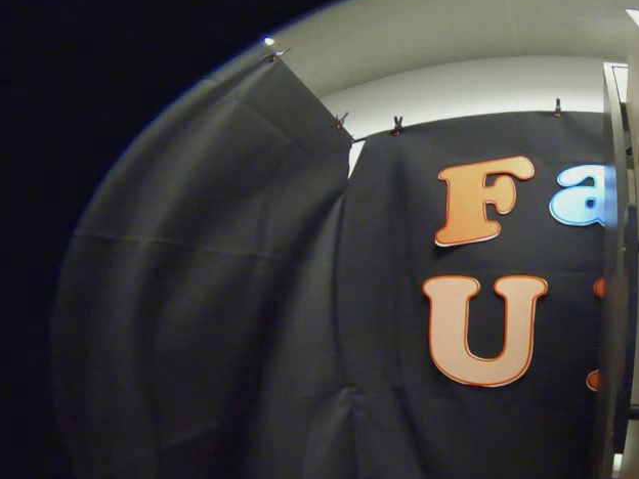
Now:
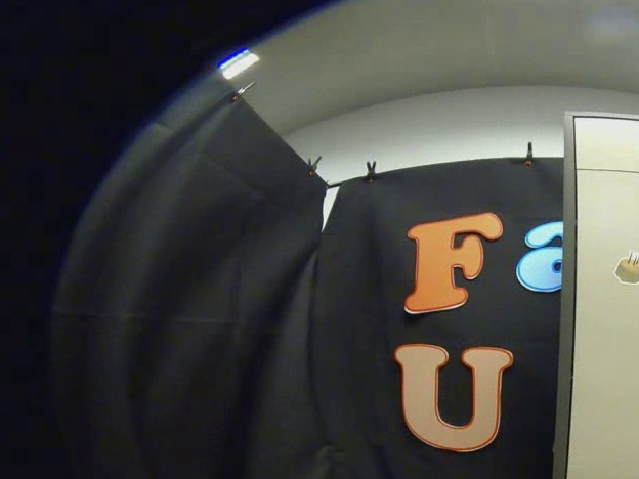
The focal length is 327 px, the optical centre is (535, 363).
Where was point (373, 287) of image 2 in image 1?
[400, 226]
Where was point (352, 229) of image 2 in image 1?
[380, 175]
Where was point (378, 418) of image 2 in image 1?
[402, 355]
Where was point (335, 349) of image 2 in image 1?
[358, 286]
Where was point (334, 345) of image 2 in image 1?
[357, 282]
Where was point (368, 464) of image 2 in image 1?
[389, 410]
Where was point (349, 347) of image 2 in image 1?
[374, 284]
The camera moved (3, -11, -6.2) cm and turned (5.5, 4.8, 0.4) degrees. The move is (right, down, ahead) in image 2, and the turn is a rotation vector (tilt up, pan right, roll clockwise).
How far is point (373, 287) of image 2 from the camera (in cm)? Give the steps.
Match in image 1: (400, 226)
Lens distortion: too large to triangulate
Depth ≈ 86.8 cm
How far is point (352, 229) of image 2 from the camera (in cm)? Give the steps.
Match in image 1: (380, 175)
Lens distortion: too large to triangulate
Depth ≈ 83.8 cm
